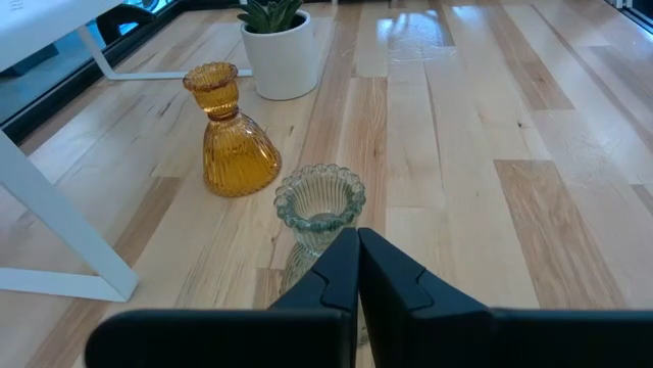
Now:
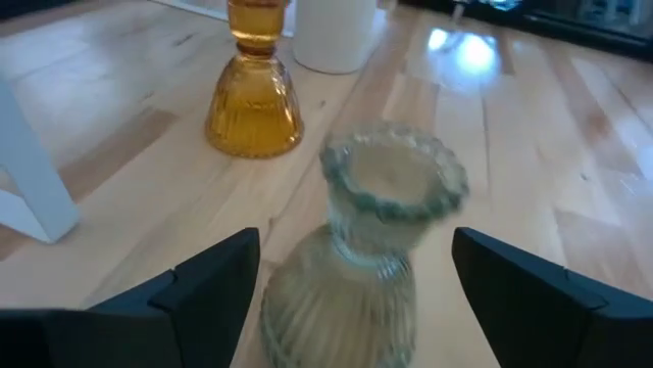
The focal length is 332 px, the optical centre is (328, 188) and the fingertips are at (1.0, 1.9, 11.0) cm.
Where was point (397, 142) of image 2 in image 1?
[320, 176]
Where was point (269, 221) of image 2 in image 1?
[272, 240]
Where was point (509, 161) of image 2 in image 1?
[455, 130]
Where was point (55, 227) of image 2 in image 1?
[126, 289]
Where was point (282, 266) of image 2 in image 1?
[284, 271]
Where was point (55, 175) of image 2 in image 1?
[112, 250]
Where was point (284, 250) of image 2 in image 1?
[286, 259]
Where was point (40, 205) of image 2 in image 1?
[113, 278]
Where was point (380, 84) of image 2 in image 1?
[336, 94]
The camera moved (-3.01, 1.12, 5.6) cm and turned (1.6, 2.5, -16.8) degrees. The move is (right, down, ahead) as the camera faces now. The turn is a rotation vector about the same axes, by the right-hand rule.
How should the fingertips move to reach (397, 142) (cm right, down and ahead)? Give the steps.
Same point in image 1: (320, 176)
Lens distortion: small
With the camera's turn undone = (320, 176) rotated by (-1.6, -2.5, 16.8) degrees = (308, 181)
Parallax in x = 308 − 397 = -89 px
Pixels from centre = 308 − 328 = -20 px
Depth = (focal length × move right − pixels from centre × move ahead) ÷ parallax = (332 × (-3.01) − (-20) × 5.6) ÷ (-89) = (-999.32 − (-112)) ÷ (-89) = -887.32 ÷ (-89) = 10.0 cm
Right of the camera = (x − centre x) × depth ÷ focal length = (397 − 328) × 10.0 ÷ 332 = 2.1 cm
Down from the camera = (y − centre y) × depth ÷ focal length = (142 − 188) × 10.0 ÷ 332 = -1.4 cm
Offset = (right, down, depth) − fingertips = (2.1, -1.4, 10.0) − (1.0, 1.9, 11.0) = (1.1, -3.3, -1.0) cm
Between the fingers? no
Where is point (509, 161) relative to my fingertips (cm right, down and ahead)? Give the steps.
Same point in image 1: (455, 130)
Lens distortion: small
With the camera's turn undone = (455, 130) rotated by (-1.6, -2.5, 16.8) degrees = (448, 177)
Parallax in x = 448 − 509 = -61 px
Pixels from centre = 448 − 328 = 120 px
Depth = (focal length × move right − pixels from centre × move ahead) ÷ parallax = (332 × (-3.01) − 120 × 5.6) ÷ (-61) = (-999.32 − 672) ÷ (-61) = -1671.32 ÷ (-61) = 27.4 cm
Right of the camera ≈ 15.1 cm
Down from the camera ≈ -2.3 cm
Offset = (right, down, depth) − fingertips = (15.1, -2.3, 27.4) − (1.0, 1.9, 11.0) = (14.1, -4.2, 16.4) cm
Between the fingers? no
